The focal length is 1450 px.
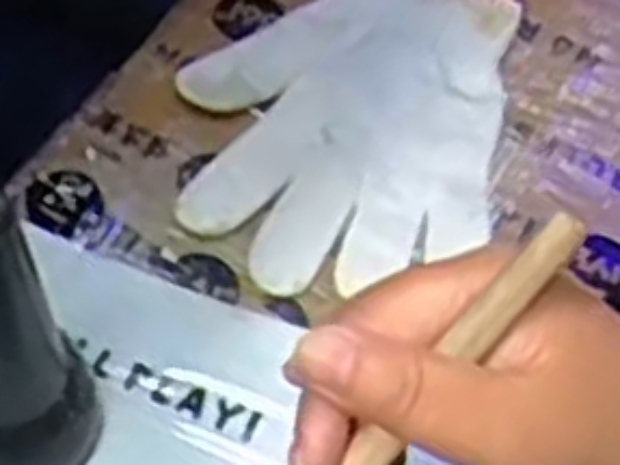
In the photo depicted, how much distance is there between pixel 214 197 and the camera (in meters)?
0.635

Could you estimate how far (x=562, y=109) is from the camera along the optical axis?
2.304 feet

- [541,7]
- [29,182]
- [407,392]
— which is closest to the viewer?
[407,392]

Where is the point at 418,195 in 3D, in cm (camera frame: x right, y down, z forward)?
(4.8, -1.6, 64.9)

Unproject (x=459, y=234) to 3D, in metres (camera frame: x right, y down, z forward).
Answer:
(0.065, 0.001, 0.640)

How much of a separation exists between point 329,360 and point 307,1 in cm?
38.8

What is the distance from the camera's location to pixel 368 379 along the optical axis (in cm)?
35.2

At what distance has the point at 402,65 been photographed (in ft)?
2.230

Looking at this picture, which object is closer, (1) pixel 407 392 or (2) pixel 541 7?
(1) pixel 407 392

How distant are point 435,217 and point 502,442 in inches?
11.80

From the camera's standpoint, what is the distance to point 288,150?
0.656 meters

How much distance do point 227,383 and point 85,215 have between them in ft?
0.330

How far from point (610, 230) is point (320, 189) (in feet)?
0.432

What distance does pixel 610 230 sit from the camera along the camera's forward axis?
664 millimetres

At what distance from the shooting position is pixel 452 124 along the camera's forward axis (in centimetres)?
67.6

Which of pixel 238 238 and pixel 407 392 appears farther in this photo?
pixel 238 238

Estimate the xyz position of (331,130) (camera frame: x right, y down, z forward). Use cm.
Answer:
(0.9, -4.5, 66.0)

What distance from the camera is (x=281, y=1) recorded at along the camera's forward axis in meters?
0.717

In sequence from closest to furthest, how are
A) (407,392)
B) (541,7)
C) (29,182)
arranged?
(407,392)
(29,182)
(541,7)

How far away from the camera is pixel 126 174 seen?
2.089 feet

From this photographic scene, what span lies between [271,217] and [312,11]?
122mm

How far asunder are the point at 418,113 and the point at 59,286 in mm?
192

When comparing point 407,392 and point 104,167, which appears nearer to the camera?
point 407,392
